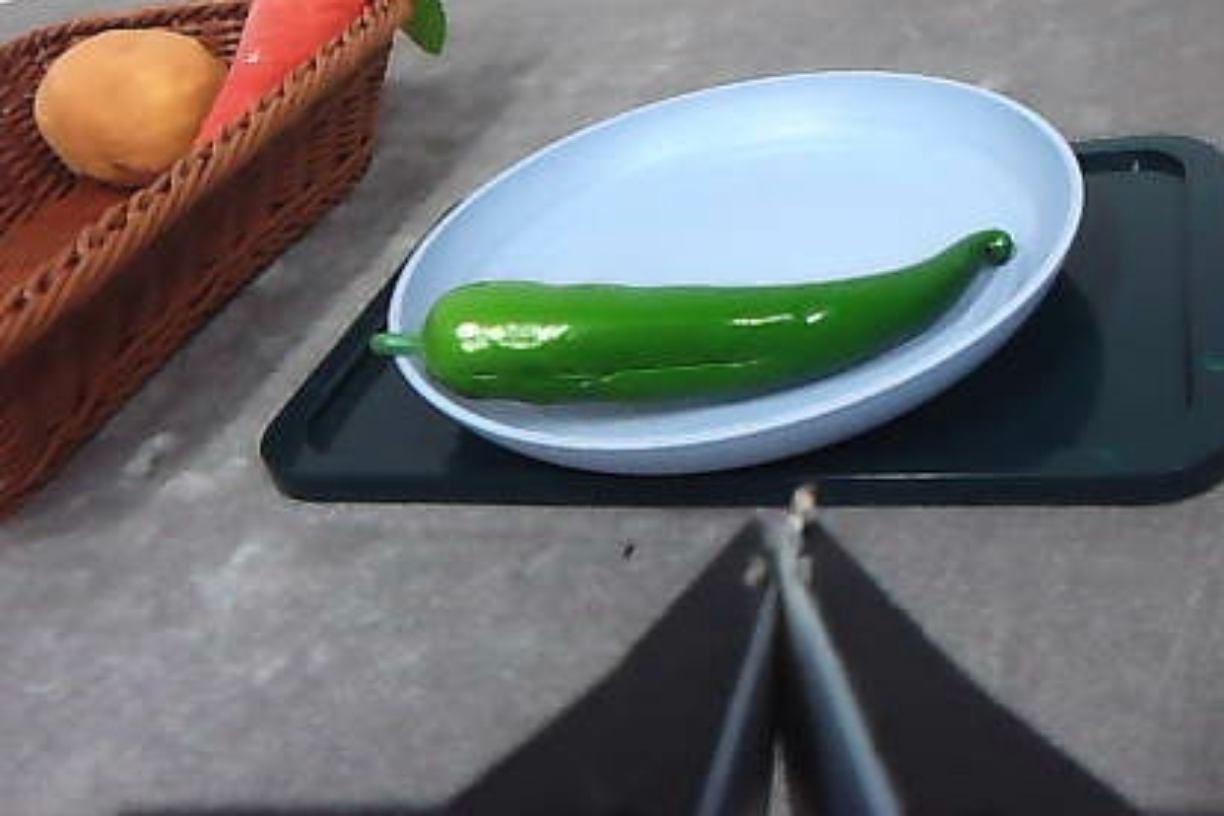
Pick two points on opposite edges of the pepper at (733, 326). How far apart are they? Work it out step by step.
True span: about 13.7 cm
Endpoints: (425, 358), (949, 305)
Span in the image = sqrt((949 - 425)^2 + (358 - 305)^2) = 527 px
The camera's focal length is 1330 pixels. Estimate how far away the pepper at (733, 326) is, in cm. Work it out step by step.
Depth = focal length * true span / span in the image = 1330 * 13.7 / 527 = 34.6 cm
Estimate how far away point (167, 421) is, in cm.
41.6
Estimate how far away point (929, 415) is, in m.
0.336
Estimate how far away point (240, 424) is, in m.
0.406
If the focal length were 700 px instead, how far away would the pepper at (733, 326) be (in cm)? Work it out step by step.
Depth = focal length * true span / span in the image = 700 * 13.7 / 527 = 18.2 cm
